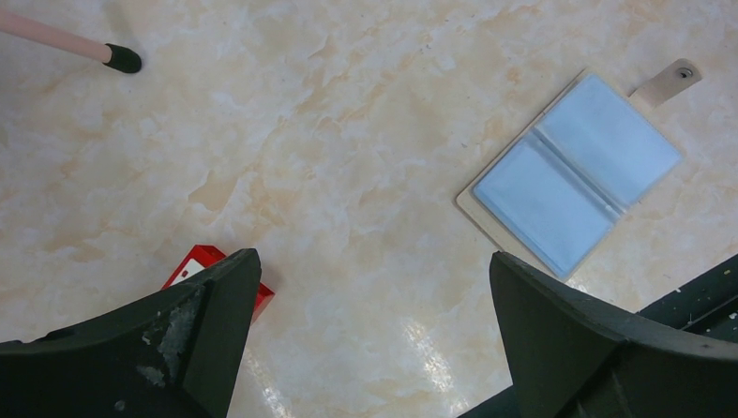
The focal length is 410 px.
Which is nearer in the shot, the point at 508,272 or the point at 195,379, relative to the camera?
the point at 195,379

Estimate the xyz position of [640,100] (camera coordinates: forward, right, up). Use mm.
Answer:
(324, 220, 88)

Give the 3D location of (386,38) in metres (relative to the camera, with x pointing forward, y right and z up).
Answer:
(0.336, 0.015, 0.142)

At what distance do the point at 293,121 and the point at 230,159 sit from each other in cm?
6.0

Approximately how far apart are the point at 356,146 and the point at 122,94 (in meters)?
0.20

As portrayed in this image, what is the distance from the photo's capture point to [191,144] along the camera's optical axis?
33.1 centimetres

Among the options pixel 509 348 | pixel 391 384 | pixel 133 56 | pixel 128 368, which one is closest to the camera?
pixel 128 368

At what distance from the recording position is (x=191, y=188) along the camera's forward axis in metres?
0.33

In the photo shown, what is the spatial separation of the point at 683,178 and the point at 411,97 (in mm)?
225

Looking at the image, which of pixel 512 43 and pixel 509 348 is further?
pixel 512 43

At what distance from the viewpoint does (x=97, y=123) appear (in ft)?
1.10

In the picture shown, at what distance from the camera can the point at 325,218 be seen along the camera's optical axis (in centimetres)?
32.1

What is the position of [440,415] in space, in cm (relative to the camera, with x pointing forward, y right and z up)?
(30.1, 5.3, -15.5)

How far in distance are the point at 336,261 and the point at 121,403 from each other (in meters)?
0.25

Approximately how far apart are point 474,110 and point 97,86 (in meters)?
0.32

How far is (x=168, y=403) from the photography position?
85mm

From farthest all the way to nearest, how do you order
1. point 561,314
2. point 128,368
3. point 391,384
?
point 391,384 > point 561,314 > point 128,368

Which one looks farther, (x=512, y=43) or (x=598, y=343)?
(x=512, y=43)

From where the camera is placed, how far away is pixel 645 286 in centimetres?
30.7

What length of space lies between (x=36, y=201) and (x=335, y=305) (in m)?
0.26

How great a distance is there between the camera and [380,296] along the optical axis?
31.2 cm

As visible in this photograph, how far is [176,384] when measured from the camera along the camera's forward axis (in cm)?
8.8

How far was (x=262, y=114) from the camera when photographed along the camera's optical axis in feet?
1.09
